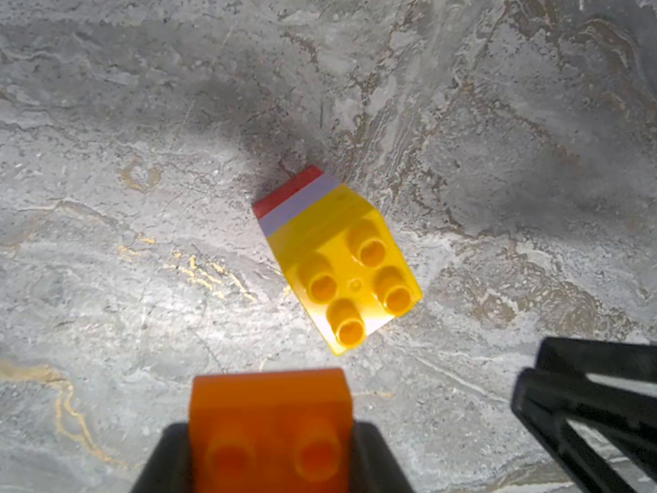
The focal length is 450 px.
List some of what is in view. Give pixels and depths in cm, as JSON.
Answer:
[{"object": "orange brick", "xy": [272, 463], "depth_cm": 9.0}]

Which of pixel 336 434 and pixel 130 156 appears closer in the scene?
pixel 336 434

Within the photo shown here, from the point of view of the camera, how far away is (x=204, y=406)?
87mm

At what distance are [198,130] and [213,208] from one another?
0.03 metres

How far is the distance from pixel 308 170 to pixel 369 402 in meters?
0.11

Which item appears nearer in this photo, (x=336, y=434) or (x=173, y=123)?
(x=336, y=434)

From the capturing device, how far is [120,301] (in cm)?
18.3

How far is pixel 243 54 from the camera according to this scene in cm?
16.7

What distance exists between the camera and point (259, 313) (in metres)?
0.20

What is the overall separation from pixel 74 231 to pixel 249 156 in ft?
0.25

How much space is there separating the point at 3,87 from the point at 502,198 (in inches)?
8.35

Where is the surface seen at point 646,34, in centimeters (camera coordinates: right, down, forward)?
(14.2, -9.1, 21.4)

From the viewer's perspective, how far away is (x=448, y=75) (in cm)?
19.3

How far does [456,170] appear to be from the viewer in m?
0.21

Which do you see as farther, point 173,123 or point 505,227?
point 505,227

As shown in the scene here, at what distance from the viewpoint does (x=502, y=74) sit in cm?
20.0

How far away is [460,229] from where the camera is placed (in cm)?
21.8

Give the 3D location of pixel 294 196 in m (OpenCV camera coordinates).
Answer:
(-0.014, -0.019, 0.174)
